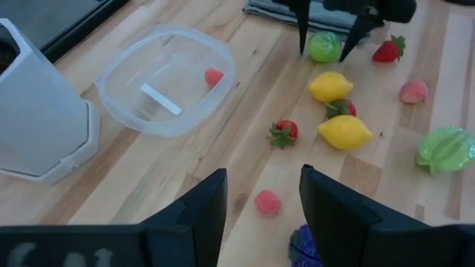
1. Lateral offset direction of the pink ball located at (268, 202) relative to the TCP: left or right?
right
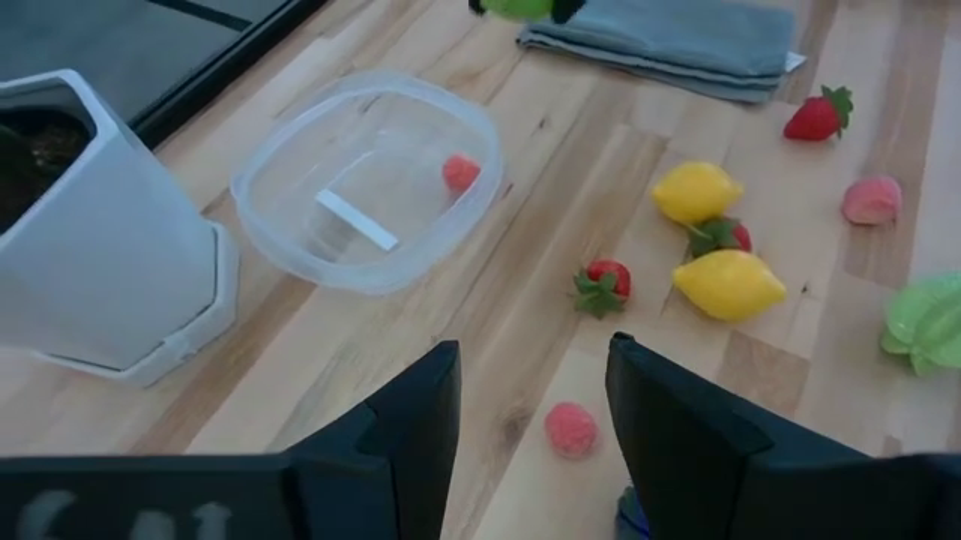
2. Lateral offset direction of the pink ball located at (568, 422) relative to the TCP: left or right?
right
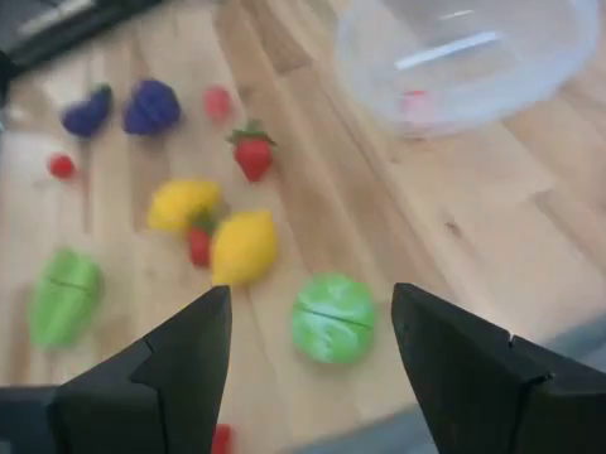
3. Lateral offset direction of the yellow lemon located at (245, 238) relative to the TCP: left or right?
left
